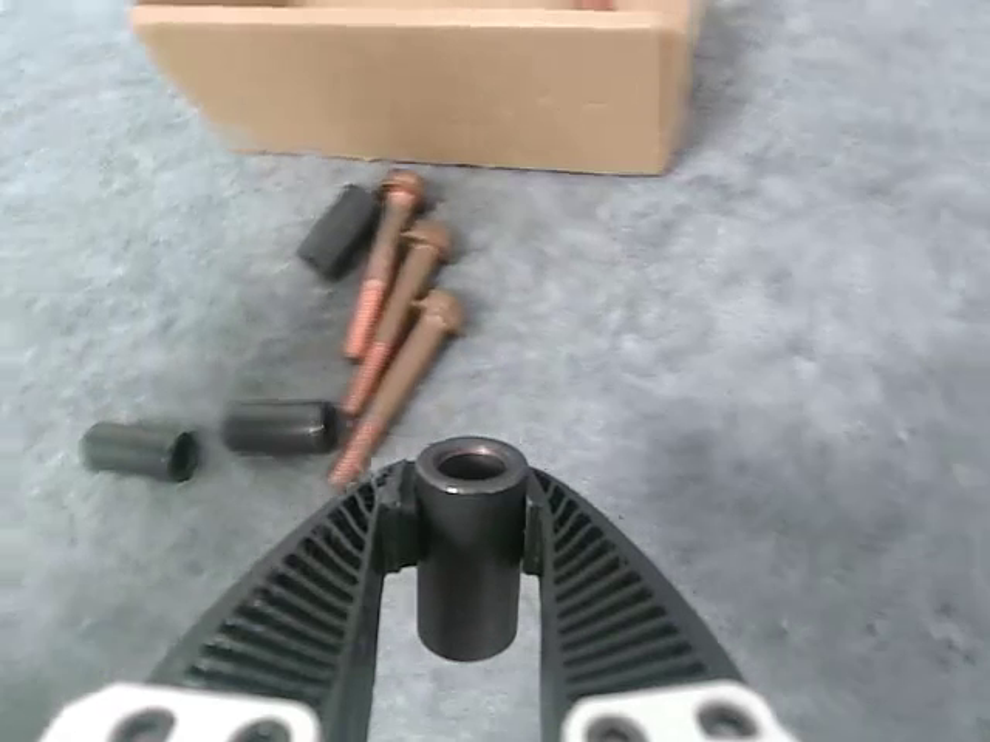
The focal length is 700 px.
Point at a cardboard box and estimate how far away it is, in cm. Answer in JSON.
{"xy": [511, 84], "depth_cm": 22.6}
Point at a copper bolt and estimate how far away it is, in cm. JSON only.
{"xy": [404, 186], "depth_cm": 25.7}
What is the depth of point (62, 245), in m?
0.295
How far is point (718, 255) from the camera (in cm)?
24.1
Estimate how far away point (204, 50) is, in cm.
24.4
